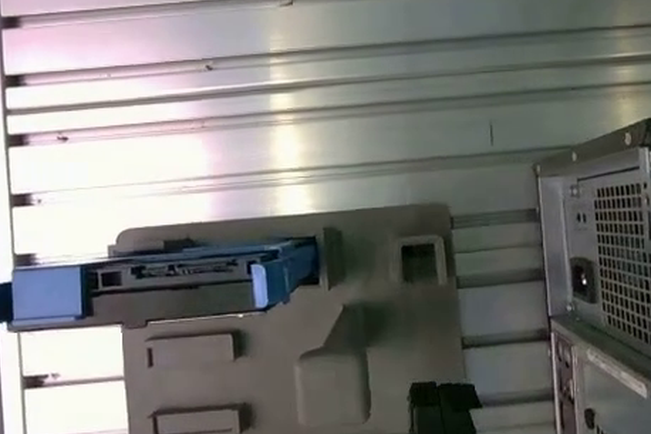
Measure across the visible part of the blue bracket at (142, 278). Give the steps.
Real span ≈ 2.6 cm
Opposite edges: (140, 255), (146, 320)
Span in pixels = √((146 − 140)² + (320 − 255)²) = 65 px
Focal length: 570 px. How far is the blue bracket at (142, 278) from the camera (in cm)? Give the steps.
Depth = focal length × real span ÷ span in pixels = 570 × 2.6 ÷ 65 = 22.8 cm
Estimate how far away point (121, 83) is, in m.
0.37
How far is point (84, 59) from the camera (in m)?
0.38
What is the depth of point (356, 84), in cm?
37.7
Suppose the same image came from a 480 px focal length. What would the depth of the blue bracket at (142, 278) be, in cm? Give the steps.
Depth = focal length × real span ÷ span in pixels = 480 × 2.6 ÷ 65 = 19.2 cm
